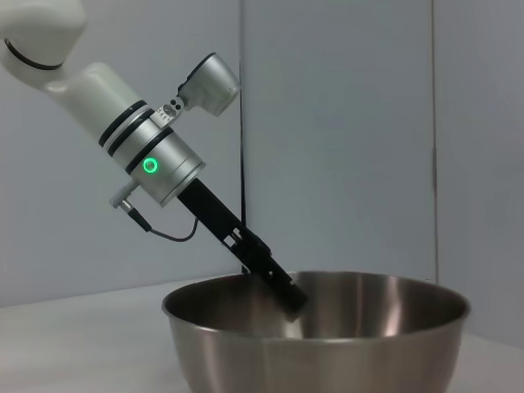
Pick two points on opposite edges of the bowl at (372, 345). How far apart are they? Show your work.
Physical span ≈ 19.6 cm
Edge pixels: (175, 341), (459, 341)
Apparent span = 459 - 175 = 284 px
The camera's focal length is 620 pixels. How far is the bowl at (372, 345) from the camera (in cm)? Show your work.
Distance = focal length × physical span / apparent span = 620 × 19.6 / 284 = 42.8 cm
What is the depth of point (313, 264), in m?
0.891
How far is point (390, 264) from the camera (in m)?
0.770
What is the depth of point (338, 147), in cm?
83.8
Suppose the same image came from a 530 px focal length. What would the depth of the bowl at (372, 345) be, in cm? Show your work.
Distance = focal length × physical span / apparent span = 530 × 19.6 / 284 = 36.6 cm
